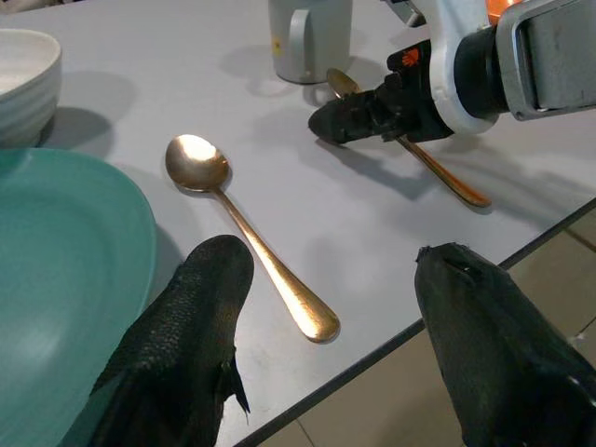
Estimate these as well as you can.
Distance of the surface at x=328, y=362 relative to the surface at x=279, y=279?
Around 5.3 cm

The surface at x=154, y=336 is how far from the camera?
Around 6.3 cm

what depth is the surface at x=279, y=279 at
Around 21.5 cm

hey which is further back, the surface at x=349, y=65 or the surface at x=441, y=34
The surface at x=349, y=65

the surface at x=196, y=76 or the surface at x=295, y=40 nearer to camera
The surface at x=295, y=40

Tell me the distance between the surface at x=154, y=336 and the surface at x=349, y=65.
Around 38.8 cm

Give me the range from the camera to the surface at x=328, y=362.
Around 18.5 cm

